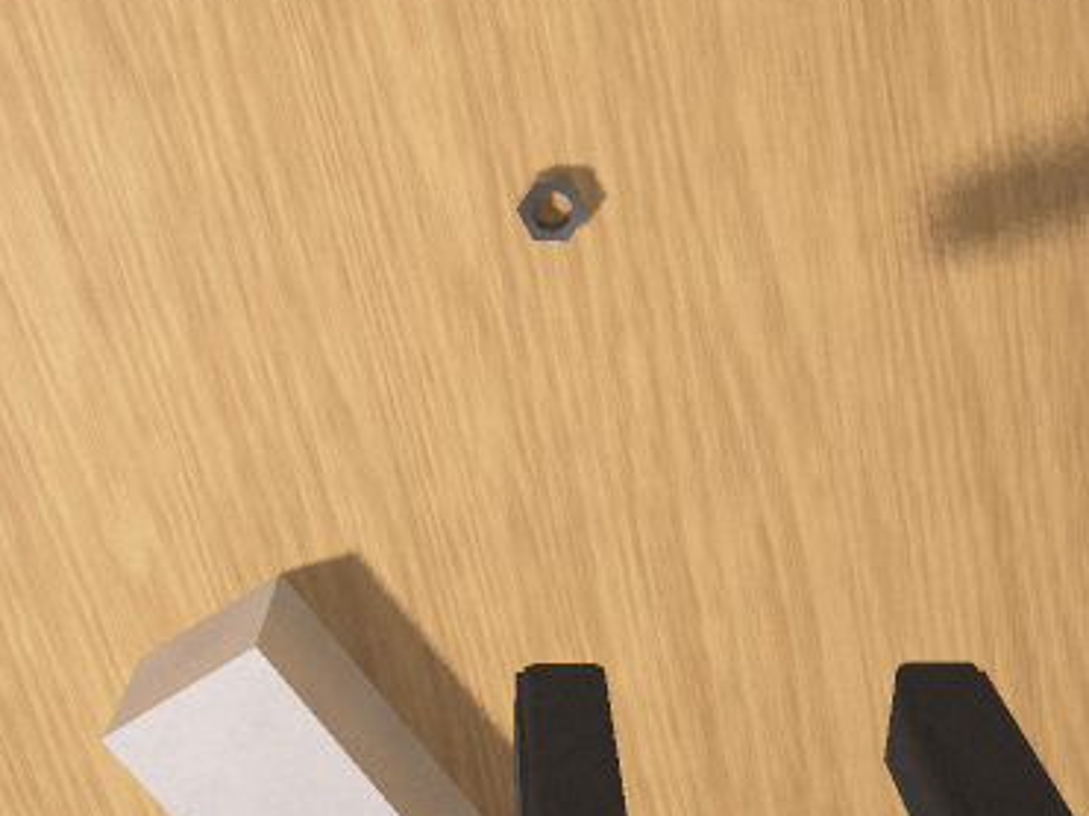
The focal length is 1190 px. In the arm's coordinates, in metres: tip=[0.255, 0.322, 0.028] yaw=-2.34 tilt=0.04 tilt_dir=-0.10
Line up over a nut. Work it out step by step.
Nut: pixel (559, 227)
Spot straight below the gripper: (645, 362)
Offset right in the picture ≈ -0.021 m
Offset up in the picture ≈ 0.033 m
Picture right, in the arm's axes = (cos(yaw), sin(yaw)) = (cos(-2.34), sin(-2.34)) = (-0.696, -0.718)
Picture up, in the arm's axes = (-sin(yaw), cos(yaw)) = (0.718, -0.696)
Move = offset right × picture right + offset up × picture up = -0.021 × (-0.696, -0.718) + 0.033 × (0.718, -0.696) = (0.038, -0.008) m
Target = tip + move = (0.255, 0.322) + (0.038, -0.008) = (0.293, 0.314) m
Length of the move = √(0.038² + (-0.008)²) = 0.039 m
Lined up to begin with (within 0.02 m)? 0.039 ≥ 0.02, so no
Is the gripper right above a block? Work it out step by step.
Block: pixel (309, 785)
Spot straight below the gripper: (645, 362)
Offset right in the picture ≈ -0.074 m
Offset up in the picture ≈ -0.091 m
Picture right, in the arm's axes = (cos(yaw), sin(yaw)) = (cos(-2.34), sin(-2.34)) = (-0.696, -0.718)
Picture up, in the arm's axes = (-sin(yaw), cos(yaw)) = (0.718, -0.696)
Move = offset right × picture right + offset up × picture up = -0.074 × (-0.696, -0.718) + (-0.091) × (0.718, -0.696) = (-0.014, 0.116) m
Target = tip + move = (0.255, 0.322) + (-0.014, 0.116) = (0.241, 0.438) m
Length of the move = √((-0.014)² + 0.116²) = 0.117 m
Lined up (within 0.02 m)? 0.117 ≥ 0.02, so no
